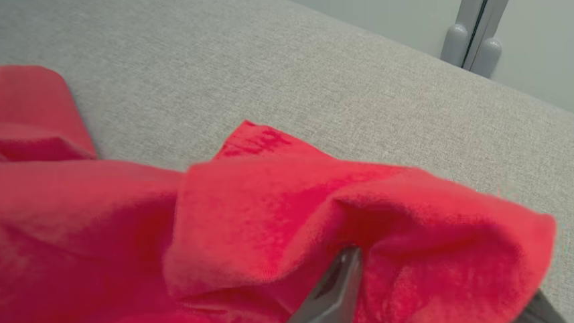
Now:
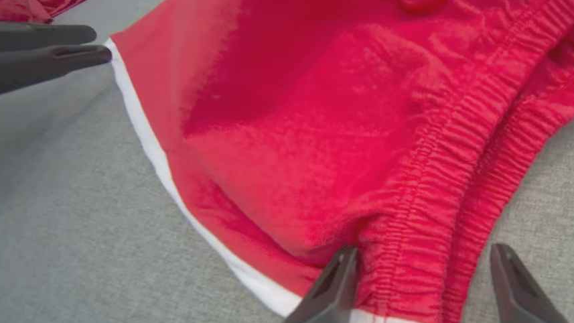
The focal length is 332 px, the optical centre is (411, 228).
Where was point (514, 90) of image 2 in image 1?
out of view
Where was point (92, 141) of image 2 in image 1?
out of view
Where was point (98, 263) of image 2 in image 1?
out of view
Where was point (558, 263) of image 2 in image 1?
out of view
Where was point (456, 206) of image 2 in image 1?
out of view
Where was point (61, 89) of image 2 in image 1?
out of view
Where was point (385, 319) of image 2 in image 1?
out of view
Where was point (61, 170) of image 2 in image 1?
out of view
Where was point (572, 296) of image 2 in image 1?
out of view
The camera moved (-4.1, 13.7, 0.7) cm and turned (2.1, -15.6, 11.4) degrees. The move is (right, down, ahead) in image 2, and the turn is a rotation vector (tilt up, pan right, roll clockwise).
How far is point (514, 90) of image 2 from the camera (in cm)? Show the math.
Same point in image 1: out of view, so can't triangulate
Depth ≈ 11.6 cm
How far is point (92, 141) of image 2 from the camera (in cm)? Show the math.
Same point in image 1: out of view, so can't triangulate
Depth ≈ 18.9 cm
